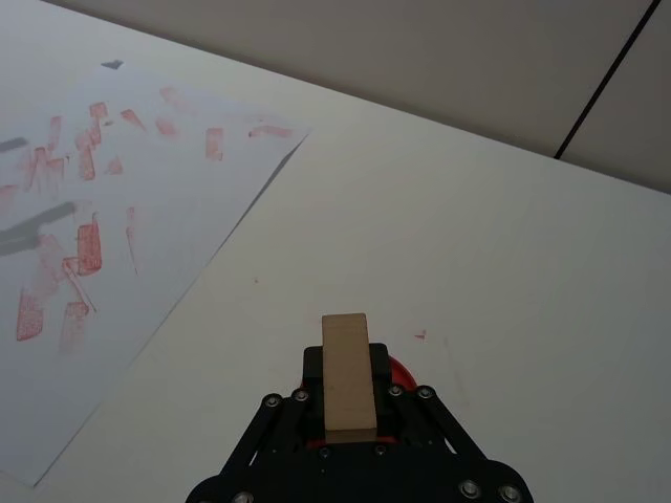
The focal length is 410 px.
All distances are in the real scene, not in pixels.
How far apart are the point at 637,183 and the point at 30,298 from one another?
0.489 meters

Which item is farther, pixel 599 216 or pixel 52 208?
pixel 599 216

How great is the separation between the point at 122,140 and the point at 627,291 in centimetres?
38.9

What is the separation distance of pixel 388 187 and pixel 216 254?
14.1cm

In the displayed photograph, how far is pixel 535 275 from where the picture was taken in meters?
0.286

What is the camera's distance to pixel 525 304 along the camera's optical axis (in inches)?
10.63

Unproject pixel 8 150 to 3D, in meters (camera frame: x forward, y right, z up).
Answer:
(0.299, -0.242, 0.074)

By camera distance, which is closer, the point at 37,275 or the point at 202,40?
the point at 37,275

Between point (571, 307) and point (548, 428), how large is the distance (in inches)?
3.47

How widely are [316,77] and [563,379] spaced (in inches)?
13.35

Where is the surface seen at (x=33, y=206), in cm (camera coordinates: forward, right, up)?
(27.2, -20.4, 3.0)

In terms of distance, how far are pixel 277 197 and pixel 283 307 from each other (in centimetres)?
9.1

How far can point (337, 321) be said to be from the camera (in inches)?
6.31

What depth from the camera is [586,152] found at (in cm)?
37.8

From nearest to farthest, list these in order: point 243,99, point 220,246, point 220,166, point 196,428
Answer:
point 196,428
point 220,246
point 220,166
point 243,99

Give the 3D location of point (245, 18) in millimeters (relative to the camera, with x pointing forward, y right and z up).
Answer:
(389, -88, 222)

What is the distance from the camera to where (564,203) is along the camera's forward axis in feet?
1.103

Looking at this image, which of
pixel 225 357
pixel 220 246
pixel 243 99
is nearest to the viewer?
pixel 225 357

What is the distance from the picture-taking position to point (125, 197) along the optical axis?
0.936 feet

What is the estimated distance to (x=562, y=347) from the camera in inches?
9.97

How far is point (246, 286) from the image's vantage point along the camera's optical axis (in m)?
0.256

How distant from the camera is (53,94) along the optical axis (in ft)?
1.120

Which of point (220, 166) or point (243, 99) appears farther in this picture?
point (243, 99)
